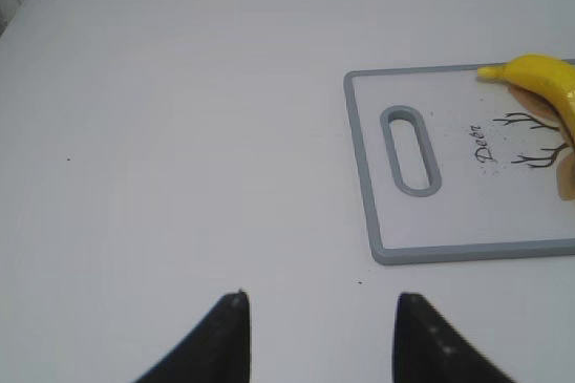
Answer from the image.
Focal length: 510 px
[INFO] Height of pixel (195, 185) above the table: 0 mm
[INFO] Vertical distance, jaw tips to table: 222 mm
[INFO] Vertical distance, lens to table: 336 mm
